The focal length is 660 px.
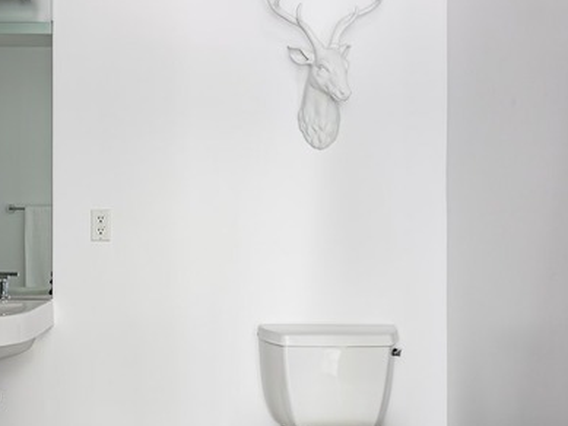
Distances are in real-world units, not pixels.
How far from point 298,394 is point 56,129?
128 cm

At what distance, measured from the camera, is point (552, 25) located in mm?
1832

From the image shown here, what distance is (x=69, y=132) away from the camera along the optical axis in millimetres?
2342

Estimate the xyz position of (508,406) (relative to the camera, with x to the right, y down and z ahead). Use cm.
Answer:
(65, 57, 202)

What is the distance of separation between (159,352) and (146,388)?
0.14 m

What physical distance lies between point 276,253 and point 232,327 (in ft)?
1.04

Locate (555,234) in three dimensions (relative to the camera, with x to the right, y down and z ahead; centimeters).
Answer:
(69, 6, 179)

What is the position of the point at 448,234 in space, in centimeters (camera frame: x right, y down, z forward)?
(59, 8, 250)

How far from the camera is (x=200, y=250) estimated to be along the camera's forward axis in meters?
2.40

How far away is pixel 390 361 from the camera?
2.27m

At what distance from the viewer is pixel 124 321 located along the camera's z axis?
235cm

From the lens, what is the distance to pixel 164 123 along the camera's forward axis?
2384 millimetres

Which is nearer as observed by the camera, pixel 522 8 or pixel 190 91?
pixel 522 8

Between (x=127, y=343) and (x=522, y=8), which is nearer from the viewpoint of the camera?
(x=522, y=8)

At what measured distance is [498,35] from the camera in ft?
7.00

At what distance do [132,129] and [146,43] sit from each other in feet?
1.05

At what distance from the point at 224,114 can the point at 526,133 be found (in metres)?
1.02

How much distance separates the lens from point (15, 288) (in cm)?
233

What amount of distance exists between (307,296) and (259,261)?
0.71ft

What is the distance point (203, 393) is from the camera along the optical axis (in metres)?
2.38
